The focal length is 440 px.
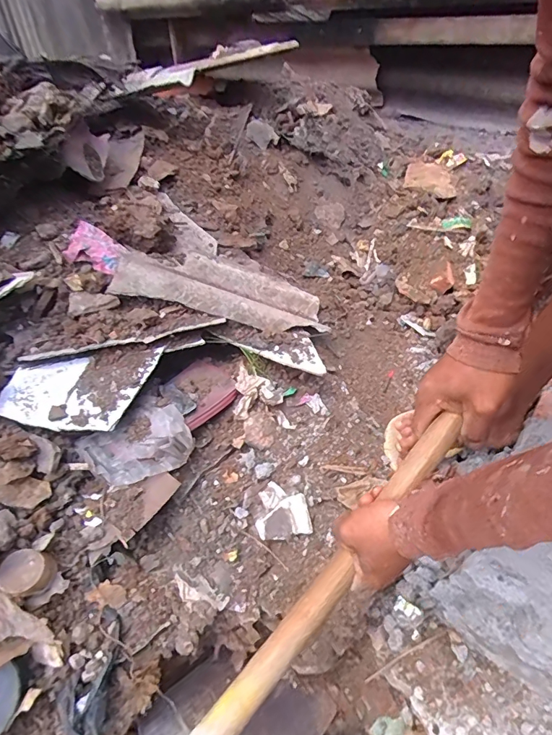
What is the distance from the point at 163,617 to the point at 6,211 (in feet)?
1.848

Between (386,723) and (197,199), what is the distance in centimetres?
89.2

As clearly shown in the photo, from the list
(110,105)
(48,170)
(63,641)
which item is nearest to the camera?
(63,641)

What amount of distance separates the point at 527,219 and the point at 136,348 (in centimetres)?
48.8

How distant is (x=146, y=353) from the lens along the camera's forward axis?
613 mm

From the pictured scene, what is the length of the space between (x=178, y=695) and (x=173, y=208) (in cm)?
74.9

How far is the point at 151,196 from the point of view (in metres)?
0.796

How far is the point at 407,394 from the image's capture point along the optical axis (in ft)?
2.512

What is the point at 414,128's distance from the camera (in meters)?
2.277

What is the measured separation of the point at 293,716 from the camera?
591 mm

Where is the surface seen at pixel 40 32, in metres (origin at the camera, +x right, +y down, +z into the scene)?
(-1.112, -1.596, 2.120)

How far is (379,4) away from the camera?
1.996 metres

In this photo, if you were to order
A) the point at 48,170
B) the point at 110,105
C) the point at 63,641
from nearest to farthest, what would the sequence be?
1. the point at 63,641
2. the point at 48,170
3. the point at 110,105

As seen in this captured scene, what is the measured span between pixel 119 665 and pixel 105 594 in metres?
0.074

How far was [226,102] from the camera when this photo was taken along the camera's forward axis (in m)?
1.162

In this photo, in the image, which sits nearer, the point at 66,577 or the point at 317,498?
the point at 66,577

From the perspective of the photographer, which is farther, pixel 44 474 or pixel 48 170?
pixel 48 170

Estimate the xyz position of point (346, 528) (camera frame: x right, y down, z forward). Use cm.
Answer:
(6.2, 14.1, 38.2)

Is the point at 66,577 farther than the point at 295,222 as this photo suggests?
No

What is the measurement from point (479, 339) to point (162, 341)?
0.420m

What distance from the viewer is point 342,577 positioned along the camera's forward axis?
0.408m

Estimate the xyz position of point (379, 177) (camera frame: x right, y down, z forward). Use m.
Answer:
(0.274, -0.499, 1.127)

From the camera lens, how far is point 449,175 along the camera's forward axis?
3.611 feet
